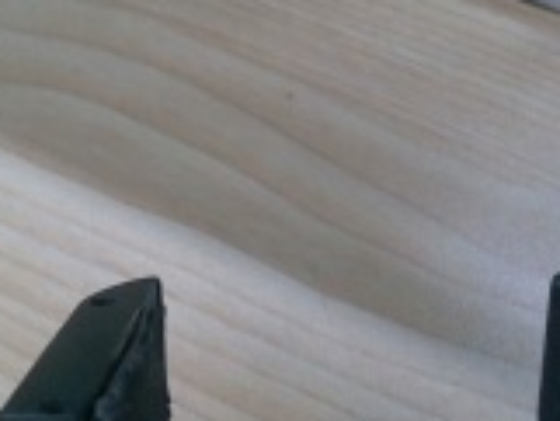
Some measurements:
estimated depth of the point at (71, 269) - 0.159 m
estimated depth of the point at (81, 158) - 0.171 m
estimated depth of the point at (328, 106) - 0.170 m
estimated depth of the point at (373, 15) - 0.179 m
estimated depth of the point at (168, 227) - 0.160 m
